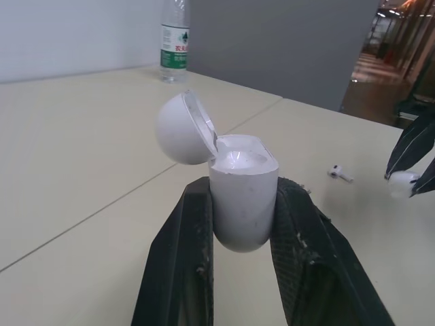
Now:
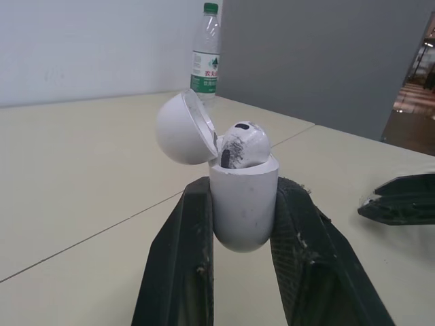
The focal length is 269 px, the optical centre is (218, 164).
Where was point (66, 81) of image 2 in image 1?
[27, 58]
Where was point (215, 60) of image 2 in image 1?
[185, 34]
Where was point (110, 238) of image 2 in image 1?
[113, 213]
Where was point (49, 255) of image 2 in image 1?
[59, 232]
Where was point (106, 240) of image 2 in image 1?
[109, 215]
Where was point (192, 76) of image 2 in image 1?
[162, 51]
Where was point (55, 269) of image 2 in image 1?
[69, 244]
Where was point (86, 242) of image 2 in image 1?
[92, 219]
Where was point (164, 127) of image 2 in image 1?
moved
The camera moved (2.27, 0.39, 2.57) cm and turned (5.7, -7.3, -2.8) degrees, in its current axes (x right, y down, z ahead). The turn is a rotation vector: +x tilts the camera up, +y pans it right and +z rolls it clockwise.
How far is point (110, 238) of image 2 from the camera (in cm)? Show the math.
In image 1: (113, 213)
Lens distortion: small
Corrected for the turn = (113, 213) rotated by (-5.7, 7.3, 2.8) degrees = (146, 234)
Shift in x = 146 - 110 = 36 px
Pixels from centre = 146 - 218 = -72 px
Depth = (focal length * move right - pixels from centre * move ahead) / shift = (269 * 2.27 - (-72) * 2.57) / 36 = (610.63 - (-185.04)) / 36 = 795.67 / 36 = 22.1 cm
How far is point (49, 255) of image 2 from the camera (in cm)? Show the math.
In image 1: (59, 232)
Lens distortion: small
Corrected for the turn = (59, 232) rotated by (-5.7, 7.3, 2.8) degrees = (95, 249)
Shift in x = 95 - 49 = 46 px
Pixels from centre = 95 - 218 = -123 px
Depth = (focal length * move right - pixels from centre * move ahead) / shift = (269 * 2.27 - (-123) * 2.57) / 46 = (610.63 - (-316.11)) / 46 = 926.74 / 46 = 20.1 cm
